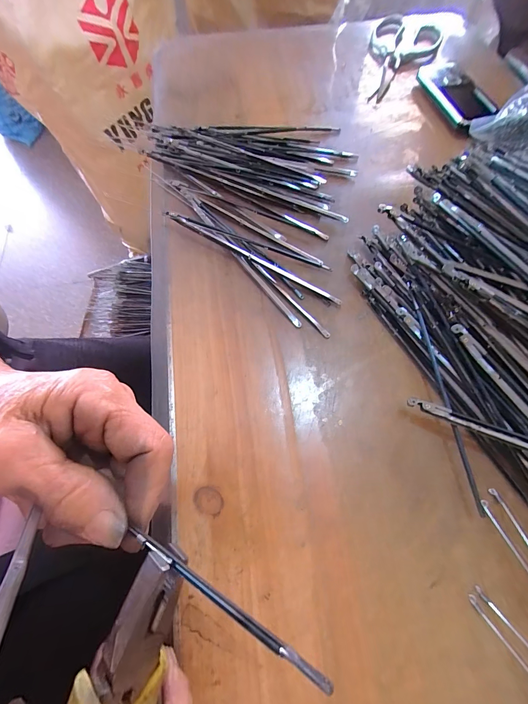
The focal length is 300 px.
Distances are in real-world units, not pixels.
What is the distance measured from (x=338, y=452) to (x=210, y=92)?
0.509m

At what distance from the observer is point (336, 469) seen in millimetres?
207

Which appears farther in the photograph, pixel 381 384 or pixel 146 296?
pixel 146 296

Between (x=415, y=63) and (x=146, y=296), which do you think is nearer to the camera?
(x=415, y=63)

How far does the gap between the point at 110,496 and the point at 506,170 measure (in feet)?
1.188

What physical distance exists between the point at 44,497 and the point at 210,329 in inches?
6.36

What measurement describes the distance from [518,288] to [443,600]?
0.213 m

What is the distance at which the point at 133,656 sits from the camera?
106mm

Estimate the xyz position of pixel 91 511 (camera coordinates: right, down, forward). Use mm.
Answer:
(-72, 67, 125)

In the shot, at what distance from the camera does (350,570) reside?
18.3 cm

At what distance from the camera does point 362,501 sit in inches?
7.85

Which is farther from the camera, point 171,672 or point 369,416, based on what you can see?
point 369,416

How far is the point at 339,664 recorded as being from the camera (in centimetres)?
16.4

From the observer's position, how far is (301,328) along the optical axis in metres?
0.252

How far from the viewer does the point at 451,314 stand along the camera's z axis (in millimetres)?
225

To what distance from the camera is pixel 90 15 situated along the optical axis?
0.545m

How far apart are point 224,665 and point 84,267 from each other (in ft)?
3.943

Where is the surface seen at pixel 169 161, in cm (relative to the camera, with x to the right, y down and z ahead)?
(-10.3, -20.9, 32.7)

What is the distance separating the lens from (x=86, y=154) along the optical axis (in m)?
0.682

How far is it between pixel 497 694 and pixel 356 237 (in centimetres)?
32.1

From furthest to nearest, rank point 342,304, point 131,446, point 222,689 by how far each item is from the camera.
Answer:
point 342,304
point 222,689
point 131,446

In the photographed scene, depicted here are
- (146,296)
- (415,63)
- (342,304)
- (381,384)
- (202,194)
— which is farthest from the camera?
(146,296)

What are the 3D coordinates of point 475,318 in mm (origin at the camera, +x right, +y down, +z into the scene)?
(158, -25, 223)
